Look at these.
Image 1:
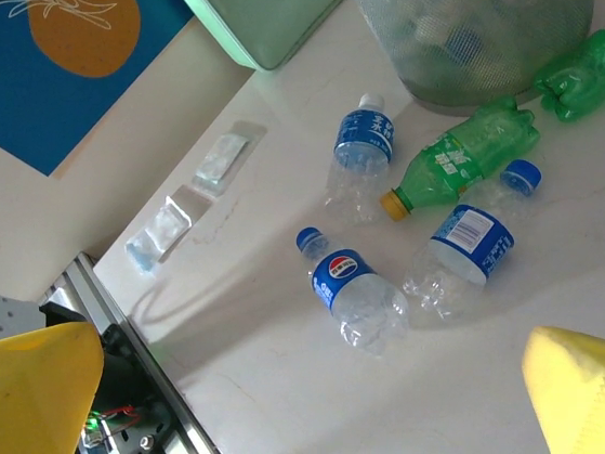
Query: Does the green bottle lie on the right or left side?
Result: Right
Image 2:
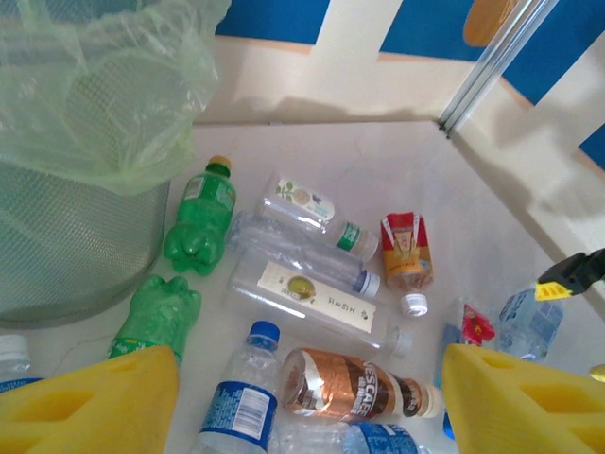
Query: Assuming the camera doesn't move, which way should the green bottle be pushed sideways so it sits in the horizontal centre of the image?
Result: Right
